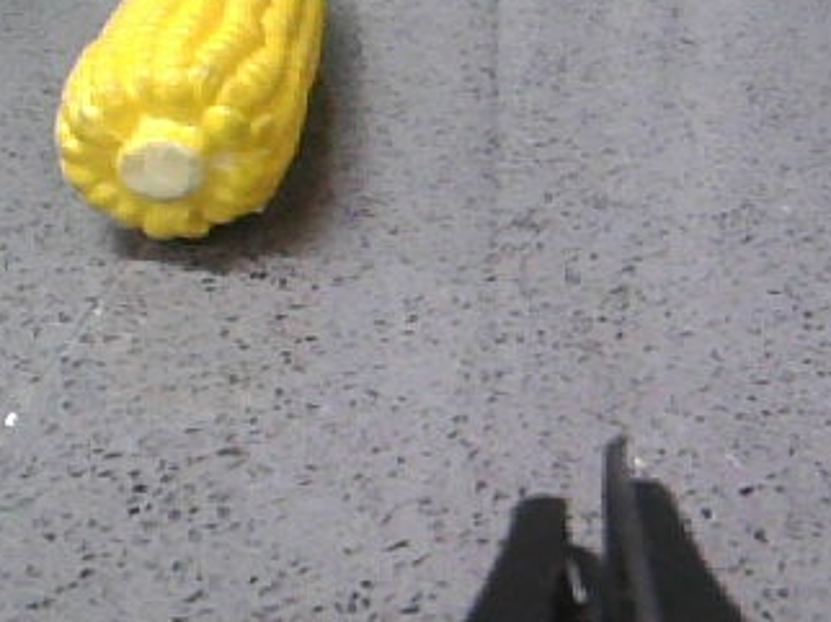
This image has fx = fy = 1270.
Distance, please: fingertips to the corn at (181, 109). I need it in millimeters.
The corn at (181, 109) is located 182 millimeters from the end effector's fingertips.

